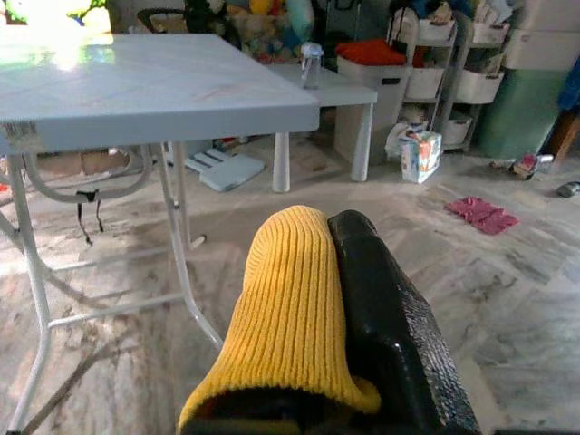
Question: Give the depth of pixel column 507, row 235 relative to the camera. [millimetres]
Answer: Roughly 1502 millimetres

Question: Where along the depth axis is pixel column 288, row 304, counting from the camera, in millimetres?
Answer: Roughly 63 millimetres

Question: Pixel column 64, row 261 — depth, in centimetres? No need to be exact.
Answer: Roughly 123 centimetres

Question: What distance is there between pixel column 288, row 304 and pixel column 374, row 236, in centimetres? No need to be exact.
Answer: Roughly 3 centimetres

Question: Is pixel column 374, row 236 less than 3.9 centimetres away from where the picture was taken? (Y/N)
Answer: N

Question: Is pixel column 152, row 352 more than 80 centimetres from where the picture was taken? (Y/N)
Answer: Y

